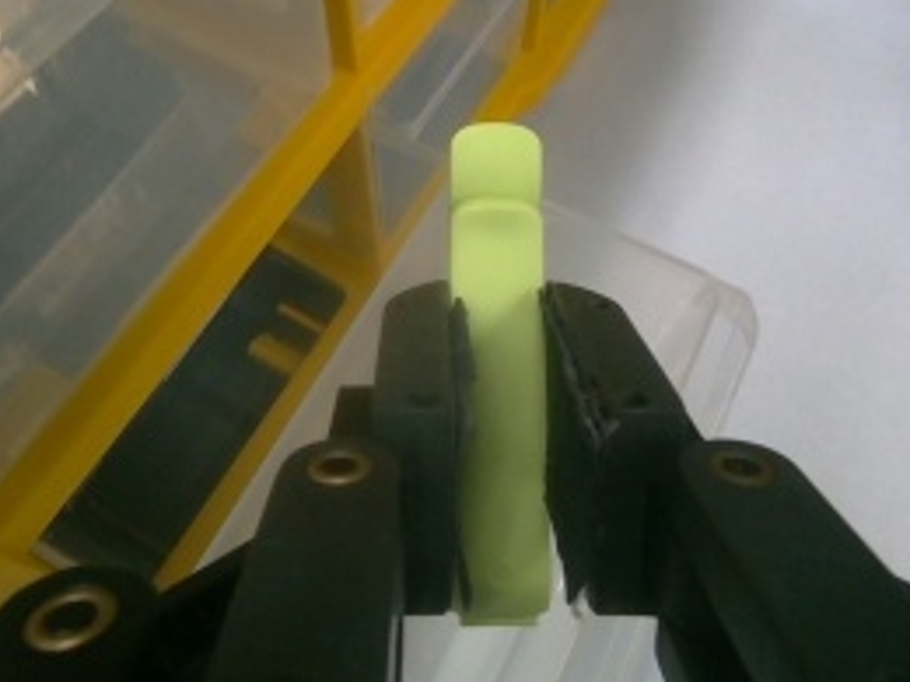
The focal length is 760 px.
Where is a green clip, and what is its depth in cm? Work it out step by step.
Pixel: (498, 407)
Edge pixels: (494, 123), (504, 623)
Span in the image = √((504 - 494)² + (623 - 123)²) = 500 px
Actual span ≈ 5.8 cm
Depth = focal length · actual span / span in the image = 760 · 5.8 / 500 = 8.8 cm
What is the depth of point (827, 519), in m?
0.062
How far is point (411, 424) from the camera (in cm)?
7.4
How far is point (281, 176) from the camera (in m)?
0.163
